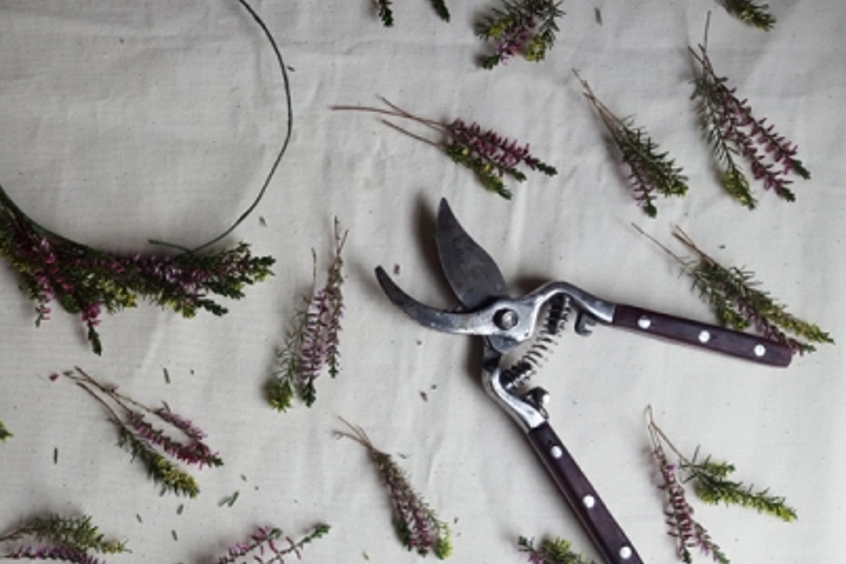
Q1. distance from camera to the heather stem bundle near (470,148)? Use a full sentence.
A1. The heather stem bundle near (470,148) lies at roughly 811 mm from the camera.

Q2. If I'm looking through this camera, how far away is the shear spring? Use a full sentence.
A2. Relative to the camera, the shear spring sits at a depth of 815 mm.

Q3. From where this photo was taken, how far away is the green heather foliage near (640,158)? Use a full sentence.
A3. The z-distance from the camera to the green heather foliage near (640,158) is 814 mm.

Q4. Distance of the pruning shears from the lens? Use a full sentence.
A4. The camera sees the pruning shears at a depth of 813 mm.

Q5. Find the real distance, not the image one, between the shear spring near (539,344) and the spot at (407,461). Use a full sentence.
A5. The distance of the shear spring near (539,344) from the spot at (407,461) is about 93 mm.

